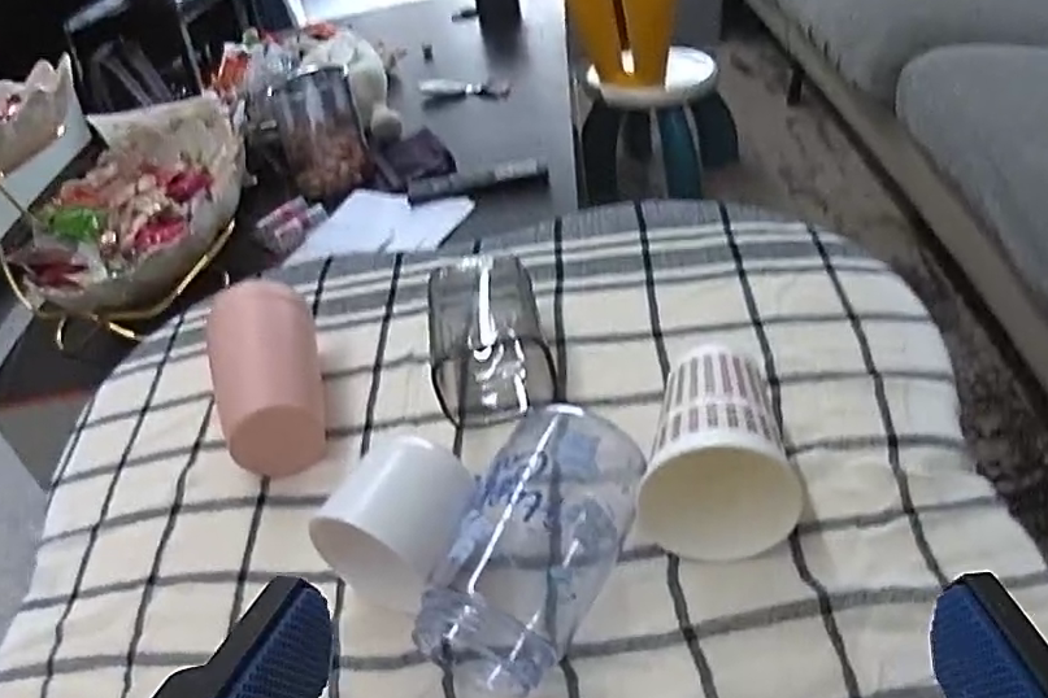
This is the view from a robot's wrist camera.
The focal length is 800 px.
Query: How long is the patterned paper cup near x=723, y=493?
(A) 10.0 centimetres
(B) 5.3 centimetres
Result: A
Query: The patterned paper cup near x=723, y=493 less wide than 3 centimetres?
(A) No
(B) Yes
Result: A
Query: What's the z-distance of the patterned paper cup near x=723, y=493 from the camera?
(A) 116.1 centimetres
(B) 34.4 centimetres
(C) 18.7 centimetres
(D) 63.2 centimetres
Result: B
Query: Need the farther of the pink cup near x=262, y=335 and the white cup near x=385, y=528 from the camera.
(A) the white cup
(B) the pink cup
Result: B
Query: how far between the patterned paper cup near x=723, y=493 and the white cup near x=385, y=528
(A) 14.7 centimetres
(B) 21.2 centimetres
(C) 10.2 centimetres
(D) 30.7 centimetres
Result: A
